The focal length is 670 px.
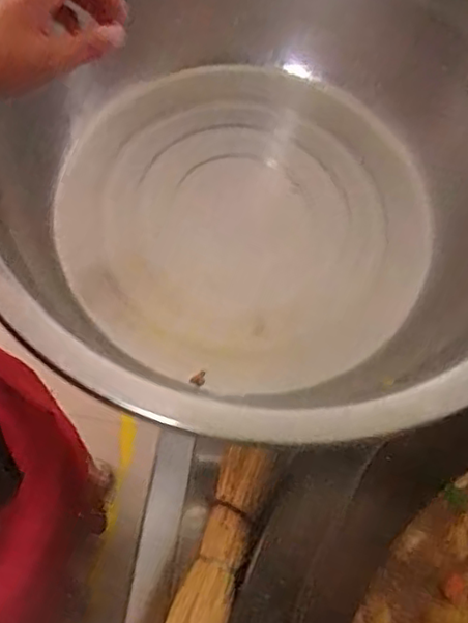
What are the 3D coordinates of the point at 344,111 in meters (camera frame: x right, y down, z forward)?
(0.123, -0.229, 0.812)

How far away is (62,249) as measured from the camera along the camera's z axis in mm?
709

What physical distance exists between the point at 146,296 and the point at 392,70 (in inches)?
14.77

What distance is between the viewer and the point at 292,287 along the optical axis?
72.5cm

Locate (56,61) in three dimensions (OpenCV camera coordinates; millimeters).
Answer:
(-123, -169, 458)

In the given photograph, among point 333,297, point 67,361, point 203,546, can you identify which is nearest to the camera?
point 67,361

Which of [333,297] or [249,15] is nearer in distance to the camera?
[333,297]

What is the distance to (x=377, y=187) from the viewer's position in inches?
30.84

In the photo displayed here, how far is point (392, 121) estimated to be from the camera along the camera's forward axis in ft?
2.619

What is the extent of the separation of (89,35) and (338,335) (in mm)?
377

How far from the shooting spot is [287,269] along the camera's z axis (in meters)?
0.736

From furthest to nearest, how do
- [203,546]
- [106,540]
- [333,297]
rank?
[106,540]
[333,297]
[203,546]

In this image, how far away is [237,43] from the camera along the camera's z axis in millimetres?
835

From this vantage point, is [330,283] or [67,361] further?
[330,283]

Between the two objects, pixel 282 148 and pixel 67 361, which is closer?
pixel 67 361

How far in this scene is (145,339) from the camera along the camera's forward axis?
0.686m

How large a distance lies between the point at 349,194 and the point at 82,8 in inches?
15.30

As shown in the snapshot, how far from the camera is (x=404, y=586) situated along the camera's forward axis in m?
0.783

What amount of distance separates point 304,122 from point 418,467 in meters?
0.435

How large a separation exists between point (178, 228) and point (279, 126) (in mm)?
177

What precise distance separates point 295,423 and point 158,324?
0.262 meters

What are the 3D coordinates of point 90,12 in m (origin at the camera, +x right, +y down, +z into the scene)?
(-0.107, -0.216, 0.494)

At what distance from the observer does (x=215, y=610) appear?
0.571 meters
